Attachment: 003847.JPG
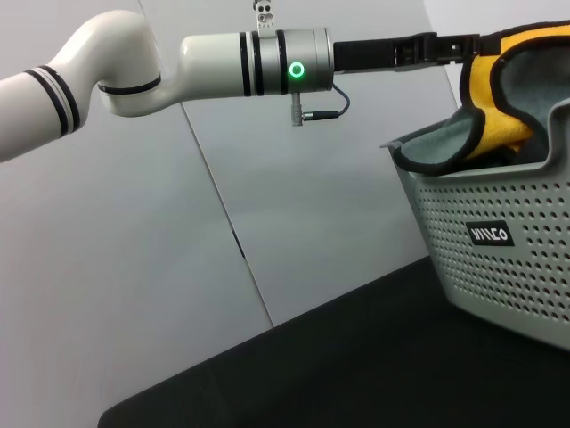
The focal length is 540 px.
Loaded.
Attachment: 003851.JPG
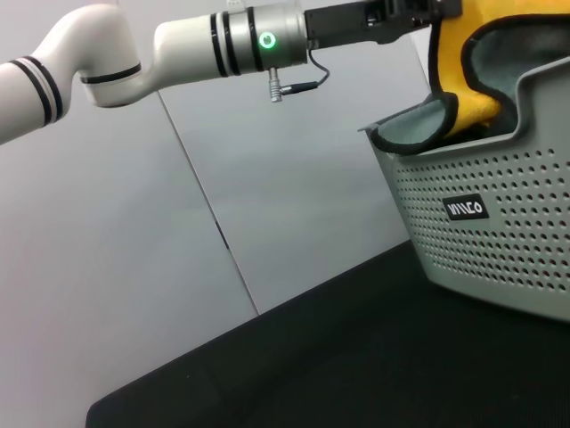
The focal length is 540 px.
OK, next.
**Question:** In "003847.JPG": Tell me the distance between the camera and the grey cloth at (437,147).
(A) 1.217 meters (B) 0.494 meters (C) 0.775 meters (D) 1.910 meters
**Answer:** (B) 0.494 meters

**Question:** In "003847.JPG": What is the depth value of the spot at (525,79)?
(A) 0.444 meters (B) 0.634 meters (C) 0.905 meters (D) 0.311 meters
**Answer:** (A) 0.444 meters

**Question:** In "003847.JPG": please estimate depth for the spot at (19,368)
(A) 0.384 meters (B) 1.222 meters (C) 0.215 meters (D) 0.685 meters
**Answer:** (D) 0.685 meters

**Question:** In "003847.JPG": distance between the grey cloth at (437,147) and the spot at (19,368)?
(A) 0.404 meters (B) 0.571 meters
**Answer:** (B) 0.571 meters

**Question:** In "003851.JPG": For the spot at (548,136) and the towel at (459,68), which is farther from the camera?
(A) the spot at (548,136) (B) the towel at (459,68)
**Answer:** (B) the towel at (459,68)

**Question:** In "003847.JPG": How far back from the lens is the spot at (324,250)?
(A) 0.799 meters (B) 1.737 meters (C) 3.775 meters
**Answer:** (A) 0.799 meters

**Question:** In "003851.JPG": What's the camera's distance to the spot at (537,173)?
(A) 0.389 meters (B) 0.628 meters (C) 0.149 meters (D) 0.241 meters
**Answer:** (A) 0.389 meters

